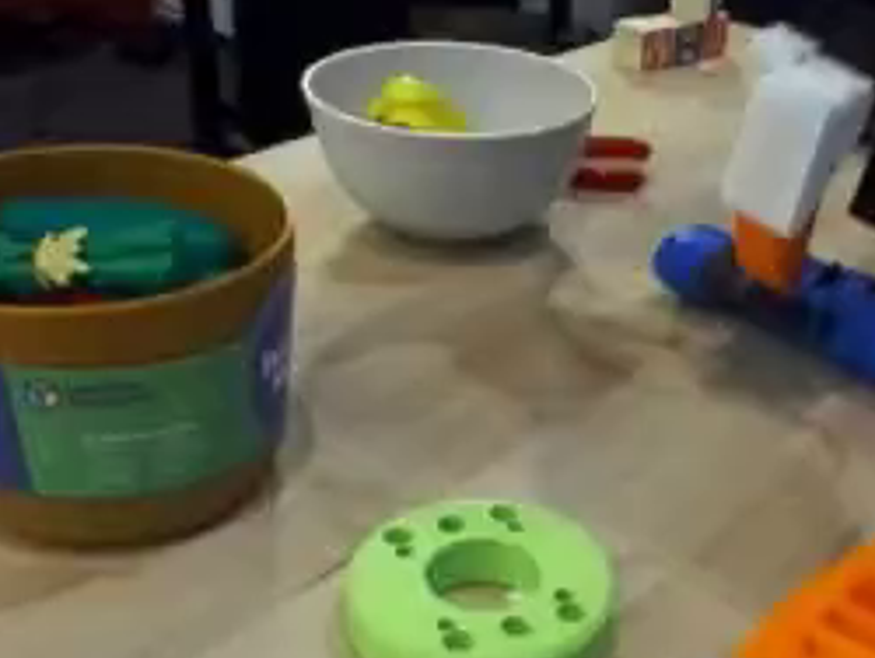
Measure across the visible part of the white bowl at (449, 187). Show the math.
Physical size ~ 12.9 cm
Edges: (320, 141), (582, 141)
Apparent size = 582 - 320 = 262 px
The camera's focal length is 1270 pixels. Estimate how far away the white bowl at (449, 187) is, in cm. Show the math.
Distance = focal length * physical size / apparent size = 1270 * 12.9 / 262 = 62.5 cm
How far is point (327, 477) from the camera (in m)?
0.49
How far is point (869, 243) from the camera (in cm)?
71.6
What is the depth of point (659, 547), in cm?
47.3
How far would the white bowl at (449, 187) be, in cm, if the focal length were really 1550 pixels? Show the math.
Distance = focal length * physical size / apparent size = 1550 * 12.9 / 262 = 76.3 cm
